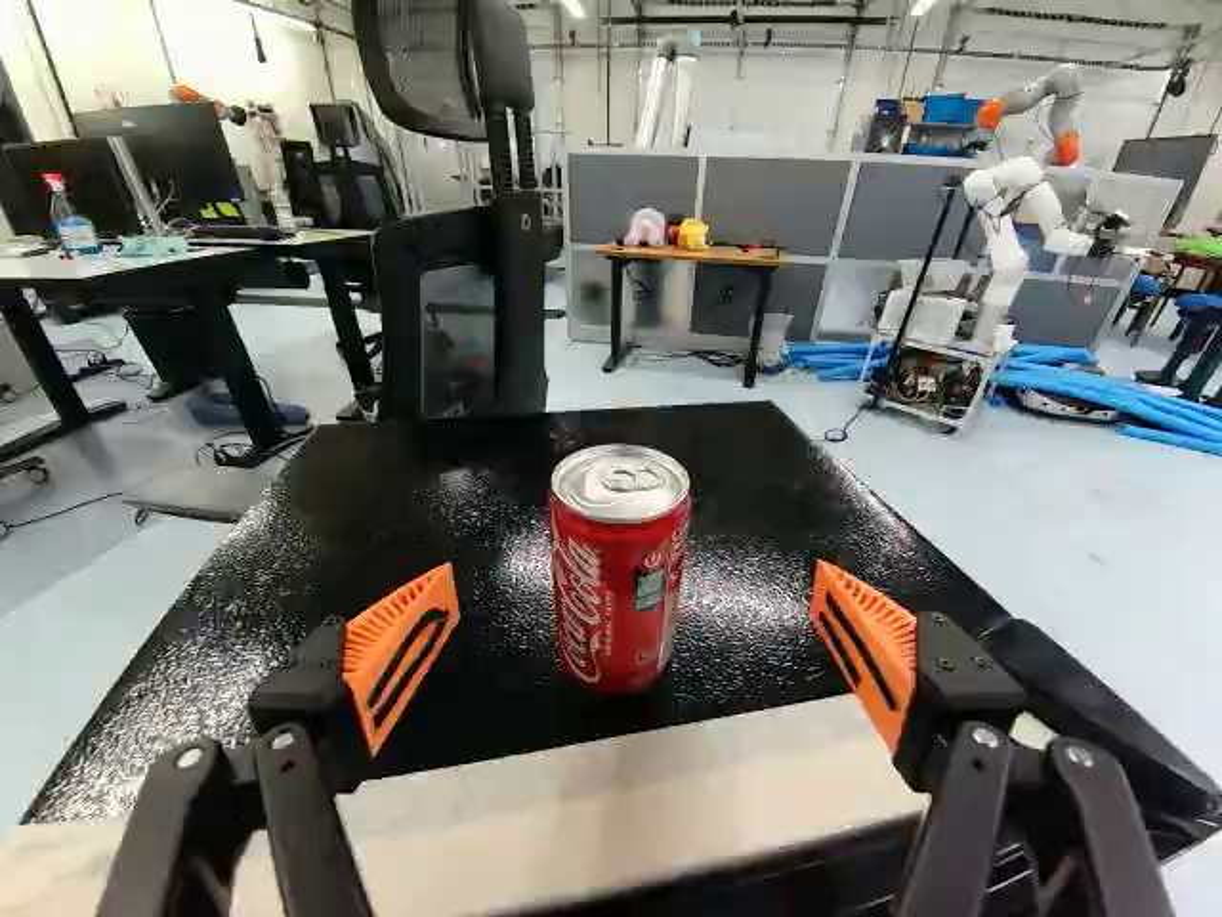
In the real scene, the wood-topped table and the black office chair are separated by 226.8cm, point to point.
In reality, the red soda can is 5.4cm wide.
When the red soda can and the wood-topped table are compared by camera distance, the farther is the wood-topped table.
Looking through the camera, the black office chair is about 57.0cm away.
In this image, the depth of the pale strip is roughly 17.3cm.
